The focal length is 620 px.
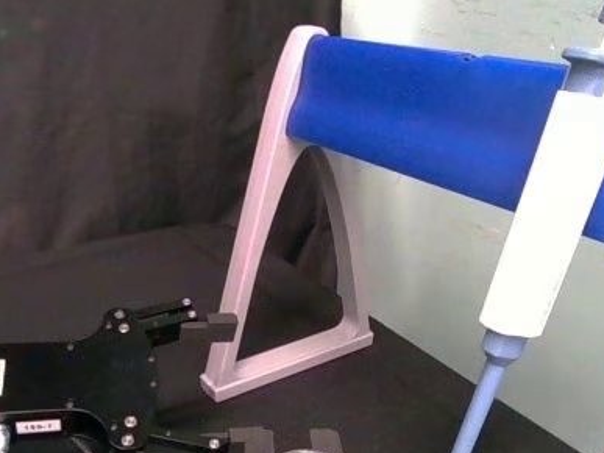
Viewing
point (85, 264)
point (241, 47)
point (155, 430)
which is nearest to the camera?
point (155, 430)

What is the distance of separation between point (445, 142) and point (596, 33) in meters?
0.452

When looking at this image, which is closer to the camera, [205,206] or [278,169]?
[278,169]

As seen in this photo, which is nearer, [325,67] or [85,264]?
[325,67]

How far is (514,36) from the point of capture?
2.513ft

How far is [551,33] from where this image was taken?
728mm

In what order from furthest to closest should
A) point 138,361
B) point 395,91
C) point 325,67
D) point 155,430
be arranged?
point 325,67 → point 395,91 → point 138,361 → point 155,430

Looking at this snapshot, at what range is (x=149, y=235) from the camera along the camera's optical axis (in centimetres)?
78.1

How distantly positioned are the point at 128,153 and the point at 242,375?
0.362 metres

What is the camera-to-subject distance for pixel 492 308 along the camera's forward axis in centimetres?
27.3

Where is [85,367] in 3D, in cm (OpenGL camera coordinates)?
(-11.3, -7.4, -30.8)

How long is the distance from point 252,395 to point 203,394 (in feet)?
0.129

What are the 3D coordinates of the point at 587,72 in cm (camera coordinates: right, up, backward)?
(10.8, 5.9, -24.6)

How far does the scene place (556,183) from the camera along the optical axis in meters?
0.254

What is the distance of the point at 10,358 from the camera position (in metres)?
0.300

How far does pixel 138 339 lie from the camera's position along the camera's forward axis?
332mm

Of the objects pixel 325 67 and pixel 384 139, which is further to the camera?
pixel 325 67

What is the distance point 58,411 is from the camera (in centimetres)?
28.7

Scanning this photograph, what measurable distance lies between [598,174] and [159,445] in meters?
0.232

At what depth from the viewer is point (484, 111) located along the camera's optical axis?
31.9 cm

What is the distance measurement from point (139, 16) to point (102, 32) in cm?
4.8

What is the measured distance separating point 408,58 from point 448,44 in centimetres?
52.5

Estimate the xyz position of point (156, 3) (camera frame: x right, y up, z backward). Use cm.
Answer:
(-16.7, 25.5, -70.0)
